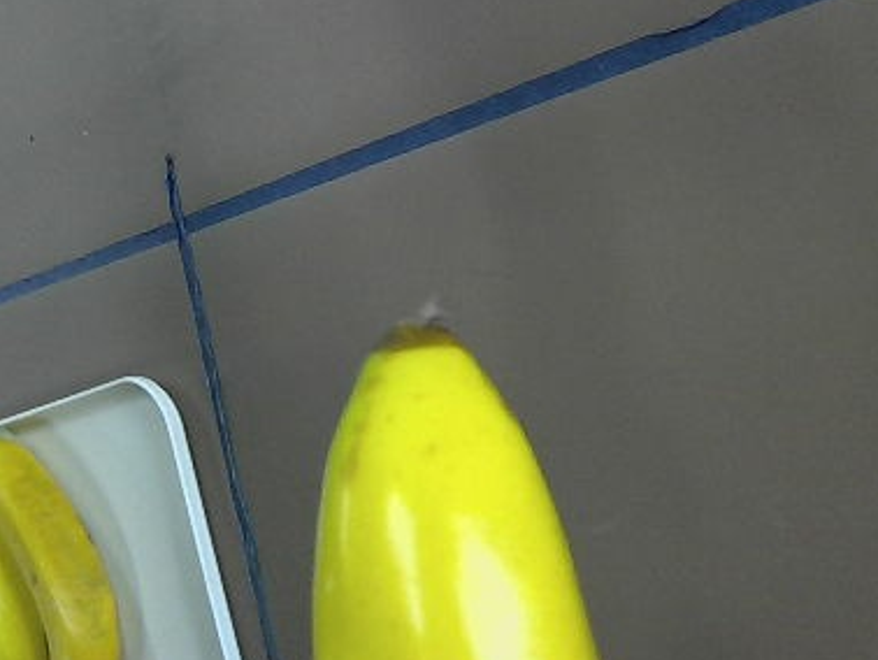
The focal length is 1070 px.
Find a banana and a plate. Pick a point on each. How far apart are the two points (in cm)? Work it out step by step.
Banana: pixel (454, 649), depth ≈ 13.2 cm
Plate: pixel (114, 447), depth ≈ 63.1 cm
Difference in the image plane ≈ 18.3 cm
Depth difference = 63.1 − 13.2 = 49.9 cm
Straight-line distance = √(difference in the image plane² + depth difference²) = √(18.3² + 49.9²) = 53.1 cm
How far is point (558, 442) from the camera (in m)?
0.423
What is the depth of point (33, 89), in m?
0.660
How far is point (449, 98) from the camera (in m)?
0.446
